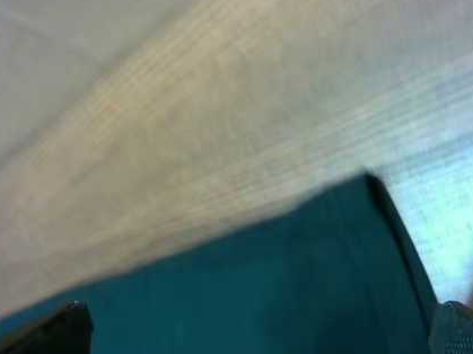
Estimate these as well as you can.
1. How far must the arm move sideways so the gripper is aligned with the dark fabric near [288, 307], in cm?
right: 1.3
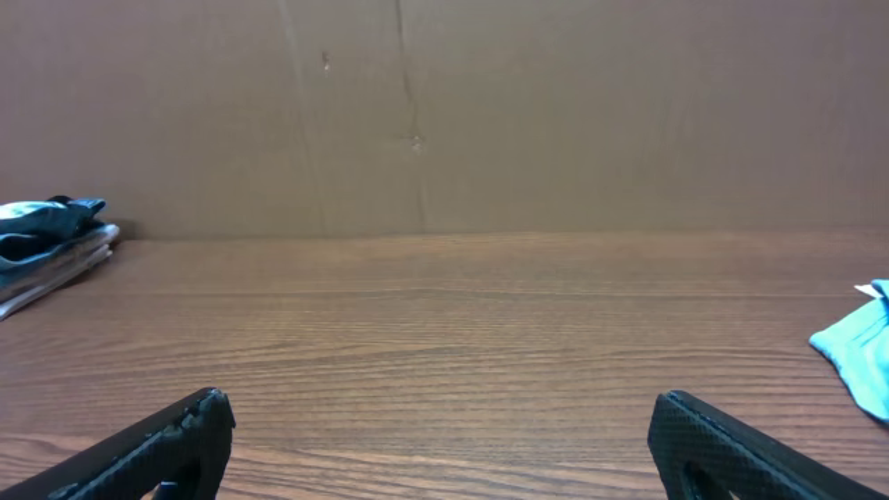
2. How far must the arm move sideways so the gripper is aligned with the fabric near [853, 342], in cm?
right: 33.5
